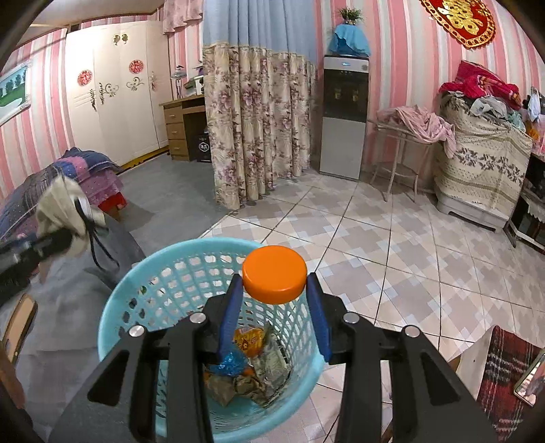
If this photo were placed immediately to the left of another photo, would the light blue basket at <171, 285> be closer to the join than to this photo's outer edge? No.
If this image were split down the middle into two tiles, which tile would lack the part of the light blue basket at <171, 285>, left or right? Right.
